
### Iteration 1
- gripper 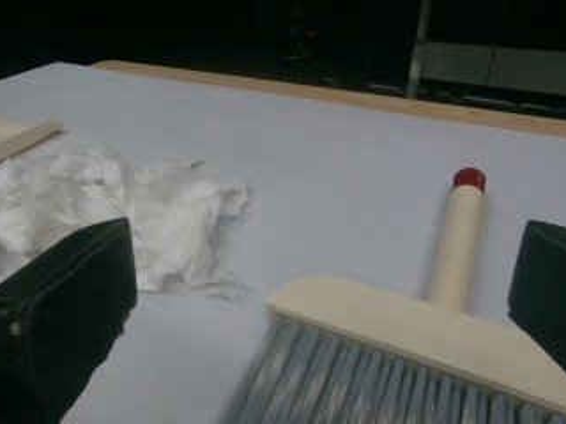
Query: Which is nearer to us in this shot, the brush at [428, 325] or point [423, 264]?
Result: the brush at [428, 325]
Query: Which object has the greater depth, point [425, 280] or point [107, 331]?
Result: point [425, 280]
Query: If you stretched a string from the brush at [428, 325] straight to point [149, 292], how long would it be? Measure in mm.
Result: about 152 mm
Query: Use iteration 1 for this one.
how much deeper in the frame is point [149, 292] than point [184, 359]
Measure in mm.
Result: about 35 mm
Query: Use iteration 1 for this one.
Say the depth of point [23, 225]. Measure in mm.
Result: about 241 mm

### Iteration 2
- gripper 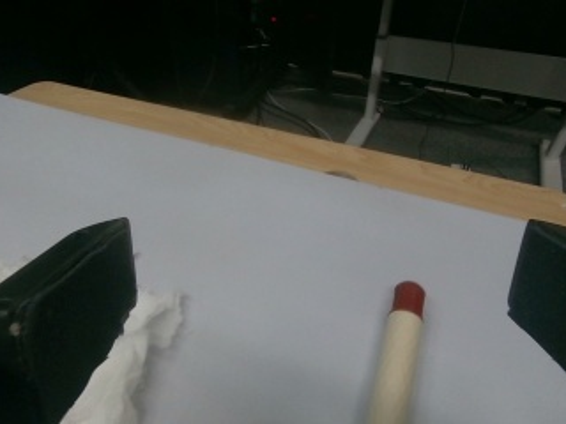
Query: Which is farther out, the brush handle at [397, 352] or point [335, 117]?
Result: point [335, 117]
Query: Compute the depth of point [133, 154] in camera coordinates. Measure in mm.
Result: about 439 mm
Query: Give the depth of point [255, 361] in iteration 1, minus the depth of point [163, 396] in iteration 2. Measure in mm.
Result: -55 mm

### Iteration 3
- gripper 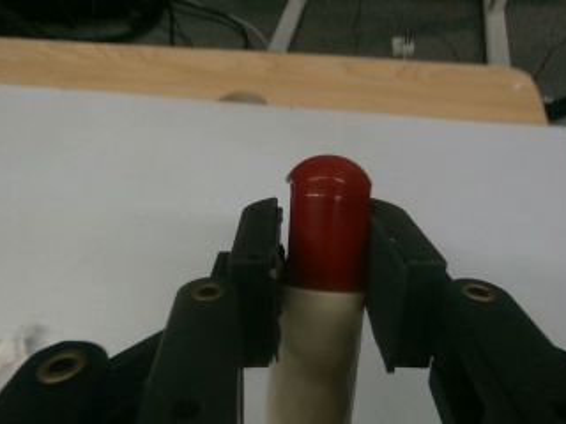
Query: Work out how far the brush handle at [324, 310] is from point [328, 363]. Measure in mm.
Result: about 12 mm
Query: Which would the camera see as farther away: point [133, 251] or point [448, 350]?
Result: point [133, 251]
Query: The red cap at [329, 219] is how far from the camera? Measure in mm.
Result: about 83 mm
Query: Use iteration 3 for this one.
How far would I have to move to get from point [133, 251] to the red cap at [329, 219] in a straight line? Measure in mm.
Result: about 185 mm
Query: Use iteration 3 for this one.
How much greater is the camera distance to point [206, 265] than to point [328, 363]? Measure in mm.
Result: about 141 mm
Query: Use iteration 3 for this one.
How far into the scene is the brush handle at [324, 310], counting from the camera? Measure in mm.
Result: about 85 mm
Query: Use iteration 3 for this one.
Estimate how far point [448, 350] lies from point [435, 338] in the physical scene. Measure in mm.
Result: about 4 mm
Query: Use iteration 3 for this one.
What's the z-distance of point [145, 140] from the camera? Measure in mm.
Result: about 290 mm
